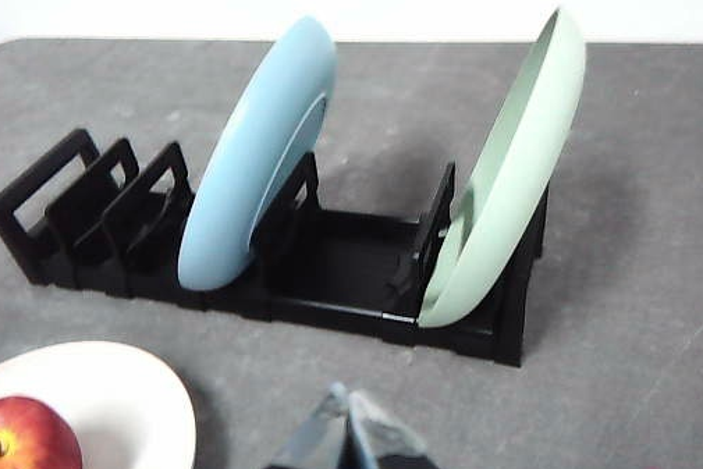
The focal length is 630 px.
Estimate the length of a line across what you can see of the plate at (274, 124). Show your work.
Real span ≈ 17.9 cm
Opposite edges: (186, 286), (325, 33)
Apparent span = √((325 - 186)² + (286 - 33)²) = 289 px
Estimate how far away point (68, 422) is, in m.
0.405
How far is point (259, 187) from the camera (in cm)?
36.0
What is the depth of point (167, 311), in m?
0.480
